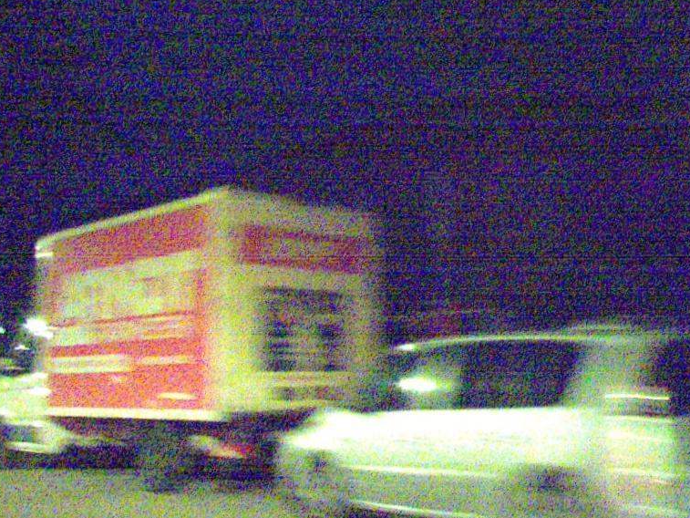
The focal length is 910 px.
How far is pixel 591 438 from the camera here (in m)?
5.82

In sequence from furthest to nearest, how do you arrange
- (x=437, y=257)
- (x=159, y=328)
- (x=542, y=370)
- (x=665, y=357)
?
(x=437, y=257) > (x=159, y=328) > (x=542, y=370) > (x=665, y=357)

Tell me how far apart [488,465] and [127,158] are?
26.8 m

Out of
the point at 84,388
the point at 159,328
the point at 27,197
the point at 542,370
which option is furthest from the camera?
the point at 27,197

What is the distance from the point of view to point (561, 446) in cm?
600

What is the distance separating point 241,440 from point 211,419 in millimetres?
620

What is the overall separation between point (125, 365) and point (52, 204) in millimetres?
18718

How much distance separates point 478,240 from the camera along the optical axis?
21.7m

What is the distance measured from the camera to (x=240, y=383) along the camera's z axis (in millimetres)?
9962

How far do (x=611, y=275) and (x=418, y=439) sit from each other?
134 inches

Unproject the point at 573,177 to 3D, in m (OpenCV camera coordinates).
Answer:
(2.51, -0.89, 9.82)

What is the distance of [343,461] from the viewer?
8.02 meters

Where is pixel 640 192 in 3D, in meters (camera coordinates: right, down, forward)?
(3.33, -0.75, 9.99)

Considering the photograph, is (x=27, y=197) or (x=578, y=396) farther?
(x=27, y=197)

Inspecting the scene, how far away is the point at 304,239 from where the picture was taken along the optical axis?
10.7m

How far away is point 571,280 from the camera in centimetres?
1110

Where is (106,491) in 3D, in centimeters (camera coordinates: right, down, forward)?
(-281, 273, 1152)

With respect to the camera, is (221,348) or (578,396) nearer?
(578,396)

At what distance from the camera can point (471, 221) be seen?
71.8 ft

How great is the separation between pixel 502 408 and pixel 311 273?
4506 mm

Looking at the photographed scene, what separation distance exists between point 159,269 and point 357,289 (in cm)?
220

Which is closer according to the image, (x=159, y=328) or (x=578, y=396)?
(x=578, y=396)

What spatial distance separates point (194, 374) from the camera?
10234 millimetres
